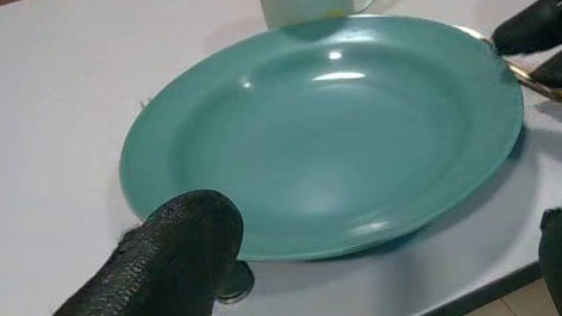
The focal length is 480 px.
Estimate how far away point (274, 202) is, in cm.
27.8
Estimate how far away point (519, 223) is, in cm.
23.9
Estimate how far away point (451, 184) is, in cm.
24.0
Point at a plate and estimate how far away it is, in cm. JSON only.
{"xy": [318, 130], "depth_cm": 31.9}
